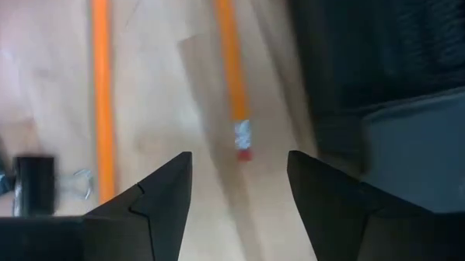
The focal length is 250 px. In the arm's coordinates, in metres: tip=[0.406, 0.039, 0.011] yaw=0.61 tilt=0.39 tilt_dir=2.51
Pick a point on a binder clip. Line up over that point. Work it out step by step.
Binder clip: at (31, 186)
Where the gripper would land: (247, 158)
Gap right in the picture ≈ -0.109 m
Gap up in the picture ≈ -0.015 m
Picture right, in the arm's axes = (cos(yaw), sin(yaw)) = (cos(0.61), sin(0.61)) = (0.820, 0.573)
Picture up, in the arm's axes = (-sin(yaw), cos(yaw)) = (-0.573, 0.820)
Move = gap right × picture right + gap up × picture up = -0.109 × (0.820, 0.573) + (-0.015) × (-0.573, 0.820) = (-0.081, -0.075) m
Target = tip + move = (0.406, 0.039) + (-0.081, -0.075) = (0.325, -0.036) m
Length of the move = √((-0.081)² + (-0.075)²) = 0.110 m
Lined up before the move (within 0.02 m)? 0.110 ≥ 0.02, so no
